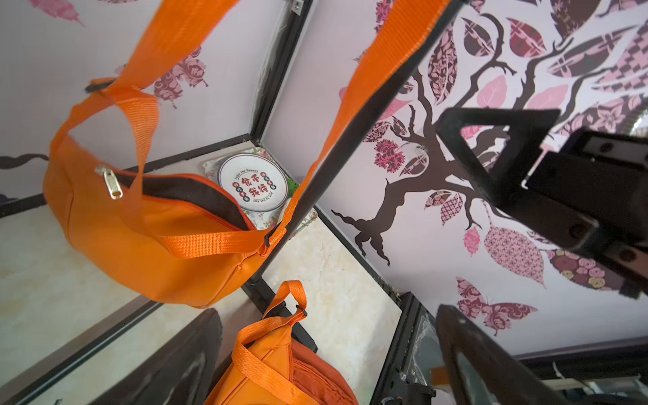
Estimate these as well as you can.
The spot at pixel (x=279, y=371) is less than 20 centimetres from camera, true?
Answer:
no
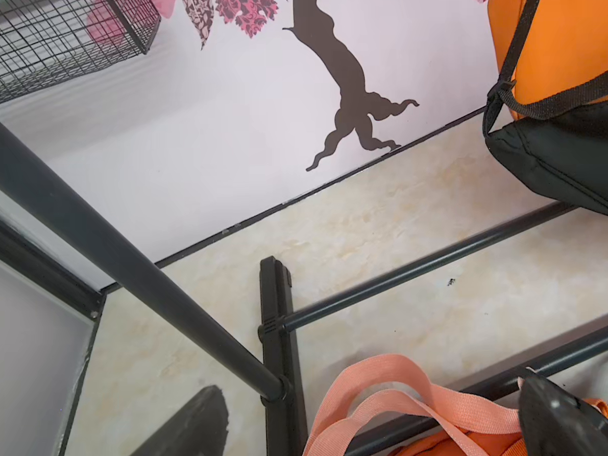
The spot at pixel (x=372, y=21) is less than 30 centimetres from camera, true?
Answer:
no
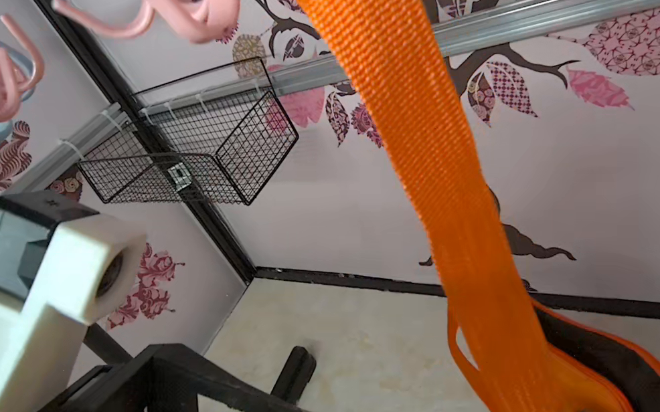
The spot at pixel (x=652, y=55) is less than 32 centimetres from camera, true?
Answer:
no
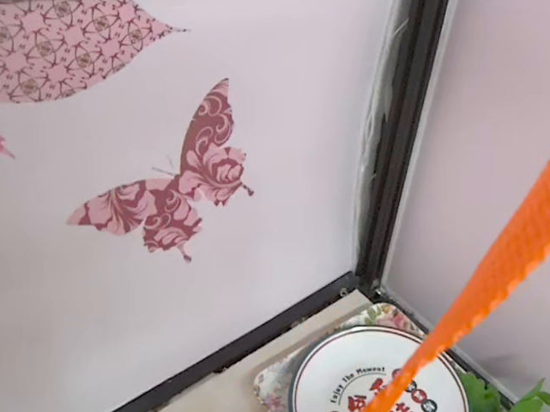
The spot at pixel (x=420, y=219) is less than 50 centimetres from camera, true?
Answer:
no
